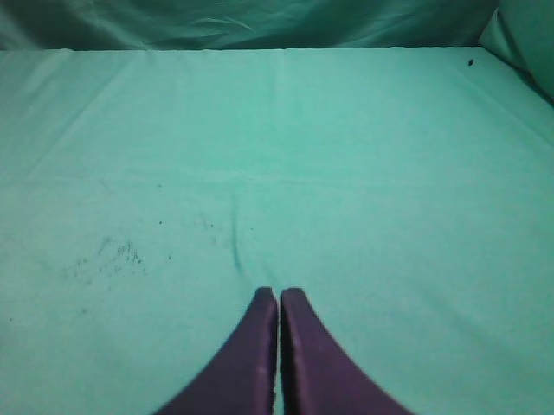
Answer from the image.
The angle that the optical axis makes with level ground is 40 deg.
